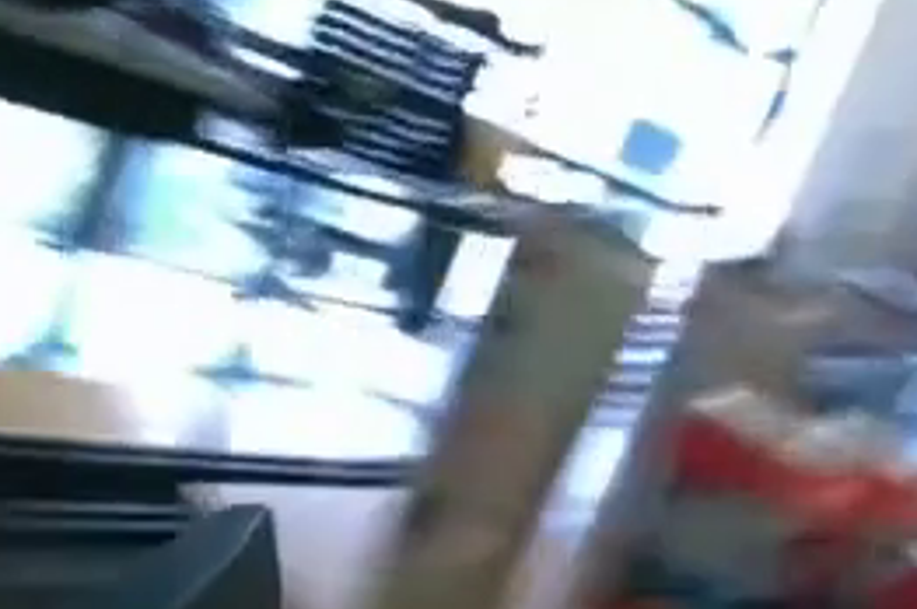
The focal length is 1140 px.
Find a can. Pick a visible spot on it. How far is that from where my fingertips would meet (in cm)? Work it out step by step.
Where the fingertips would meet: at (641, 553), depth ~ 10.9 cm
Can: at (575, 274), depth ~ 36.8 cm
Forward = object depth - fingertip depth = 36.8 - 10.9 = 25.9 cm
Right of the fingertips ~ 0.4 cm
Down from the fingertips ~ -4.6 cm
Straight-line distance = sqrt(forward**2 + right**2 + down**2) = sqrt(25.9**2 + 0.4**2 + (-4.6)**2) = 26.3 cm
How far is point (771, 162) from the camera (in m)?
4.614
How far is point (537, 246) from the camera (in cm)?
37.6
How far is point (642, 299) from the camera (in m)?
0.374
